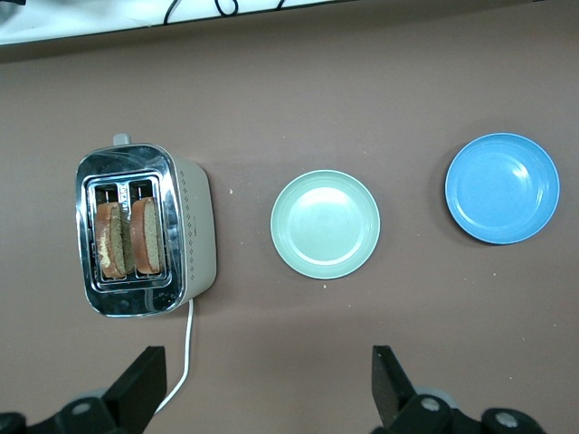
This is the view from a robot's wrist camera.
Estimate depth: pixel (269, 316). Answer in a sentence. From where the picture was taken, pixel (269, 316) is about 26.3 in away.
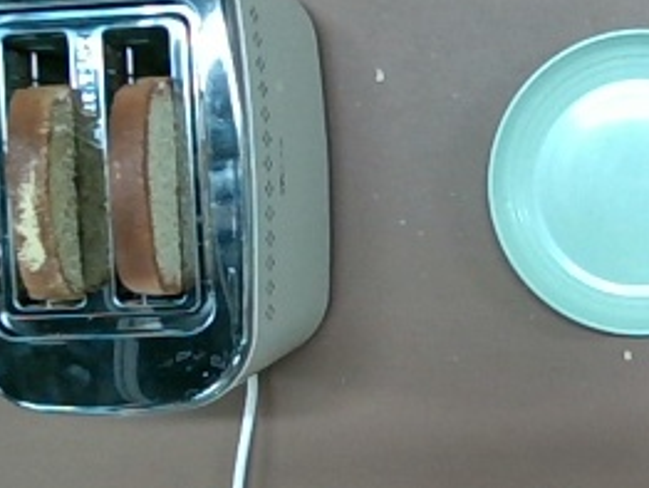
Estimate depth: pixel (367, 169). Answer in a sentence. From where the picture was taken, pixel (367, 169) is about 26.0 in away.
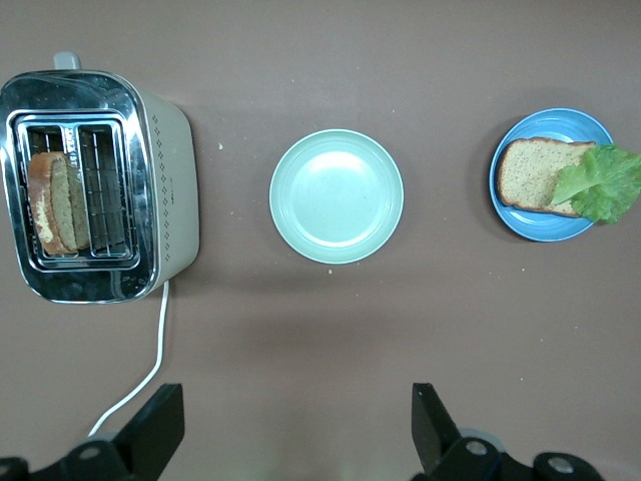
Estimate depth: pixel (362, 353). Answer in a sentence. From where the picture was taken, pixel (362, 353) is about 25.2 in away.
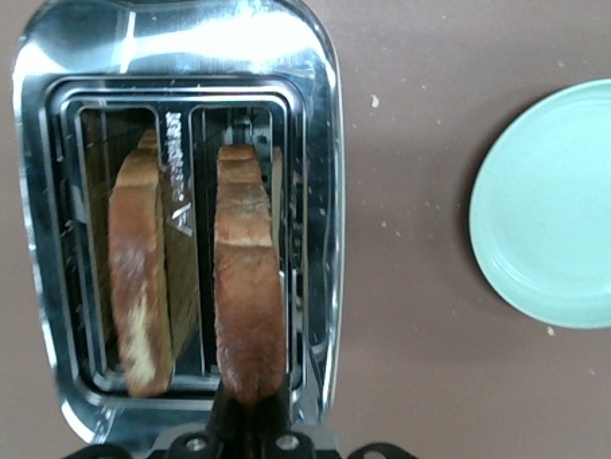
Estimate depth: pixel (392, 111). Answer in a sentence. From where the picture was taken, pixel (392, 111) is about 16.0 in away.
